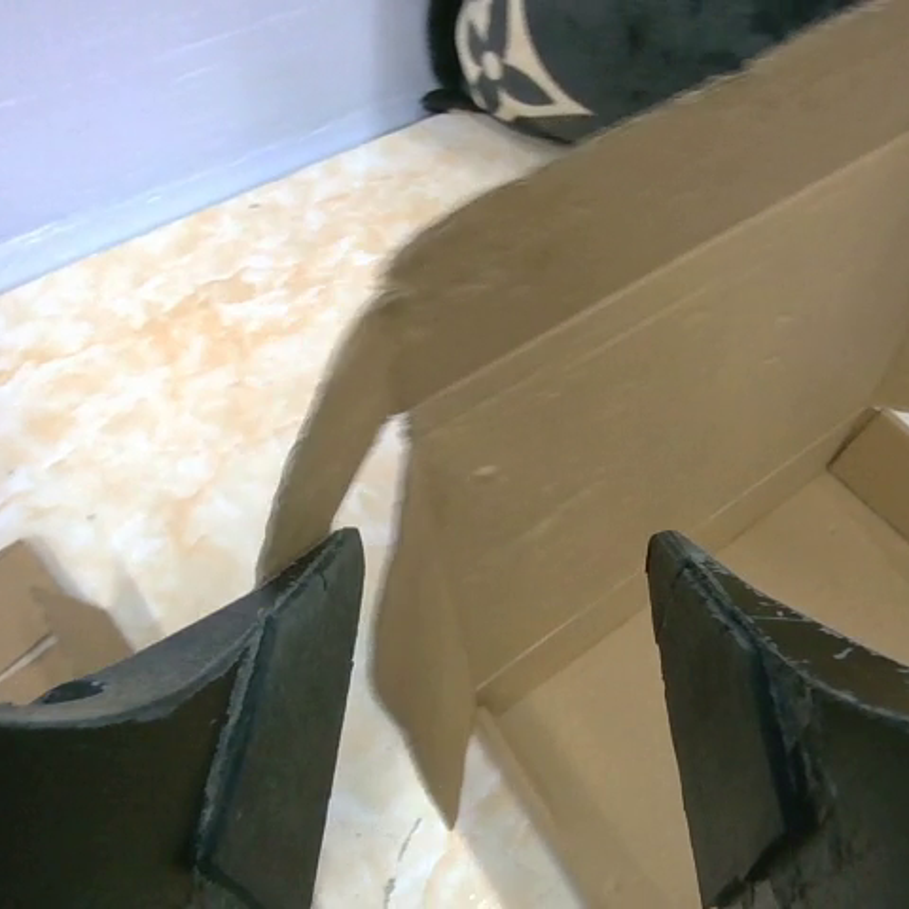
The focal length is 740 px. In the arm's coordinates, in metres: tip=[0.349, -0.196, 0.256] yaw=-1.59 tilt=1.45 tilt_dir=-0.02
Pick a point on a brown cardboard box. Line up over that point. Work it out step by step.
Brown cardboard box: at (658, 336)
Going straight down, the gripper lands at: (514, 771)
Gap right in the image ≈ 0.039 m
Gap up in the image ≈ 0.073 m
Image right, in the arm's axes = (cos(yaw), sin(yaw)) = (cos(-1.59), sin(-1.59)) = (-0.019, -1.000)
Image up, in the arm's axes = (-sin(yaw), cos(yaw)) = (1.000, -0.019)
Move = gap right * image right + gap up * image up = 0.039 * (-0.019, -1.000) + 0.073 * (1.000, -0.019) = (0.072, -0.040) m
Goal = tip + move = (0.349, -0.196) + (0.072, -0.040) = (0.421, -0.236) m
Distance to move = sqrt(0.072^2 + (-0.040)^2) = 0.082 m
Already lined up (within 0.02 m)? 0.082 >= 0.02, so no
